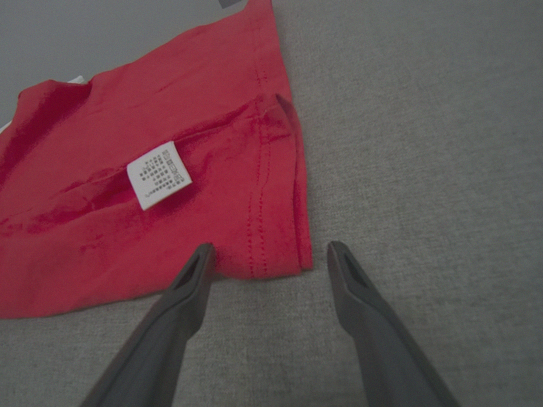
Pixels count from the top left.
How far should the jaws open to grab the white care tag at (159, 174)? 2.5 cm
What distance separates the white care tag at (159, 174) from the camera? 12.5 cm
